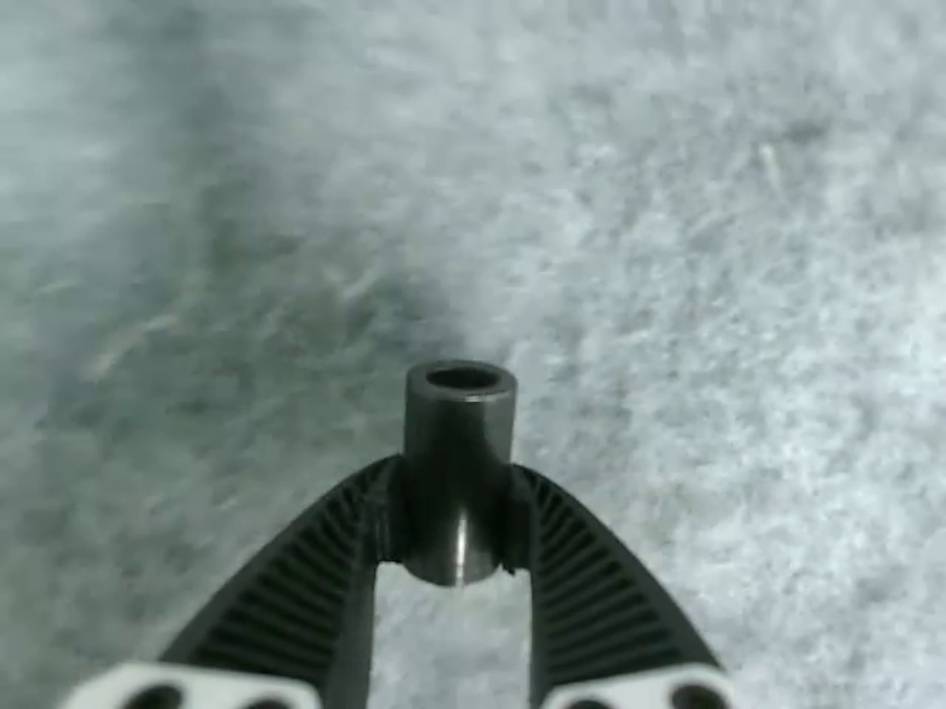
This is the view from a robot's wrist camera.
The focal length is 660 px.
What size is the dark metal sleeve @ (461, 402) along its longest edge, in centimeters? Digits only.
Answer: 3.9
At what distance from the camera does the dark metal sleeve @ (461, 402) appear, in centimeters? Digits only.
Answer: 10.5
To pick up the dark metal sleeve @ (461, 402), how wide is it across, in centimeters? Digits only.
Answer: 1.8
